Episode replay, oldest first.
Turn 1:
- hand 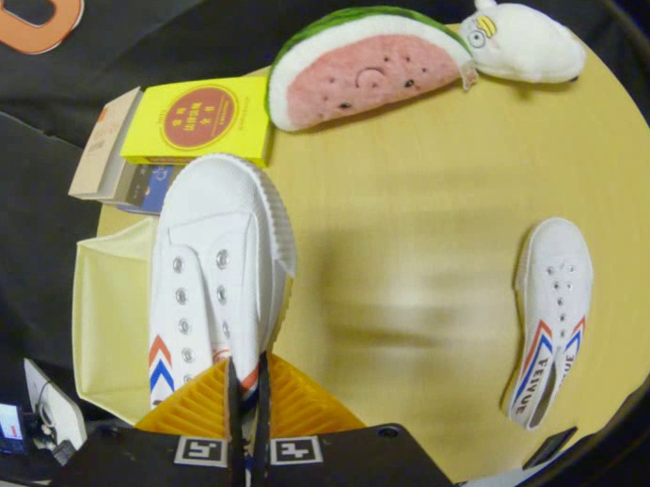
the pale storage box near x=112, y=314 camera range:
36.2 cm
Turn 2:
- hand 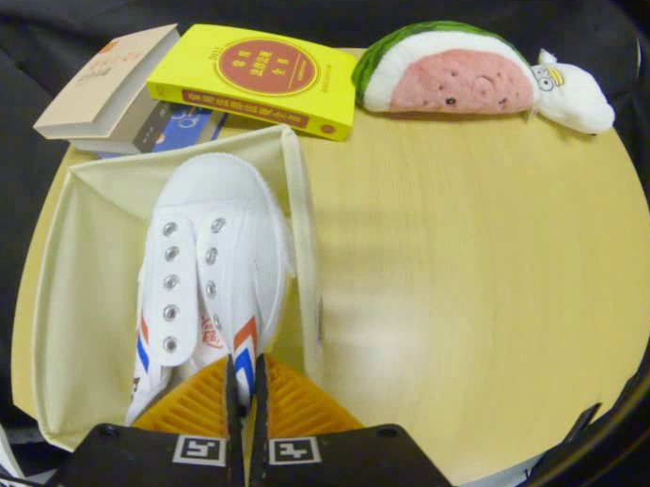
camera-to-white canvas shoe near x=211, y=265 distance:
13.7 cm
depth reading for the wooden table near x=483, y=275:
31.0 cm
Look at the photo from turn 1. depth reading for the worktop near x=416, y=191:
35.6 cm
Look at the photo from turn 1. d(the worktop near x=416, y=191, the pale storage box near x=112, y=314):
47.0 cm
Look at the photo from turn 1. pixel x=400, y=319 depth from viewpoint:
32.4 cm
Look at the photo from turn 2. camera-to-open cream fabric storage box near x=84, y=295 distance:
18.7 cm
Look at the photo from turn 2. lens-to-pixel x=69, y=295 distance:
16.9 cm
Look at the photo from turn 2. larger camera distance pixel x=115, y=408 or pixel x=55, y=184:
Pixel x=55, y=184
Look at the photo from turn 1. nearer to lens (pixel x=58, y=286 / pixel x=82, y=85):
Pixel x=82, y=85
